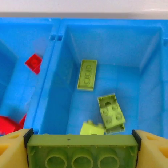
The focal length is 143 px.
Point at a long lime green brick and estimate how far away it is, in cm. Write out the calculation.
Position in the image: (82, 154)
Edges: (27, 154), (137, 154)
Apparent size = 137 − 27 = 110 px
Physical size ≈ 6.2 cm
Distance from the camera = focal length × physical size ÷ apparent size = 143 × 6.2 ÷ 110 = 8.1 cm
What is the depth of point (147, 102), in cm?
21.4
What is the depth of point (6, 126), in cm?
25.3
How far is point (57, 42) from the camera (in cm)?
20.4
